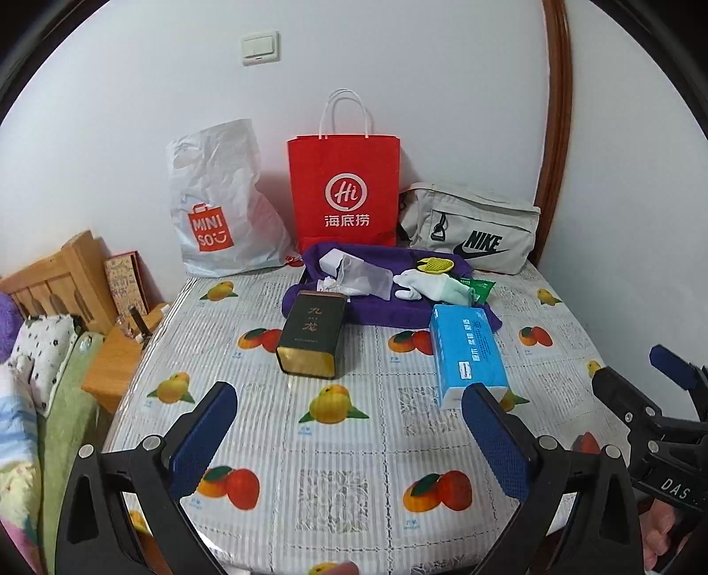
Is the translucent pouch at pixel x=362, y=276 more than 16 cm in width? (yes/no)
No.
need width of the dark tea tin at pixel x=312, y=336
7.9 cm.
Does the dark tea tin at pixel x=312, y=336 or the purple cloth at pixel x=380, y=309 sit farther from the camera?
The purple cloth.
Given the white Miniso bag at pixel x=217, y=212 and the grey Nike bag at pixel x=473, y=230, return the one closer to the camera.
The white Miniso bag.
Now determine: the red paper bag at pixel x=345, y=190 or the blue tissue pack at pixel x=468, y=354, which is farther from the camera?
The red paper bag.
